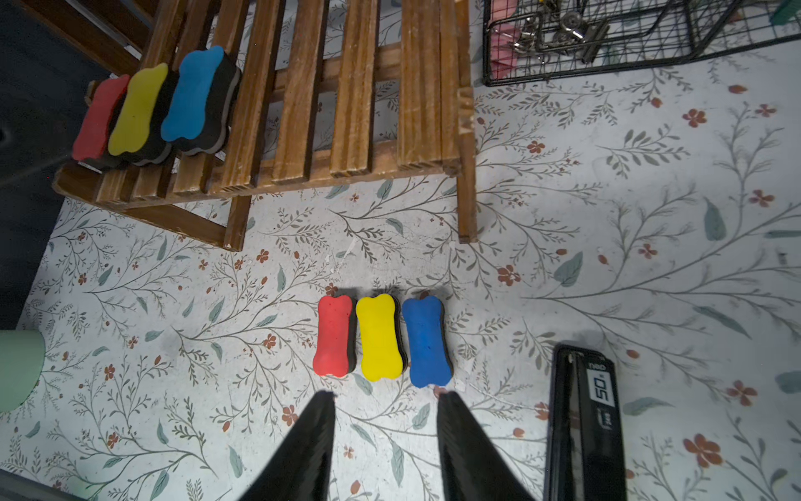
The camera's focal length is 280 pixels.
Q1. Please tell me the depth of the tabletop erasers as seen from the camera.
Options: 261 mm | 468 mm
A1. 261 mm

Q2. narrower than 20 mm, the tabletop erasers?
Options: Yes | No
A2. No

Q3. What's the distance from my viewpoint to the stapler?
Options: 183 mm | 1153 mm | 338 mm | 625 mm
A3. 183 mm

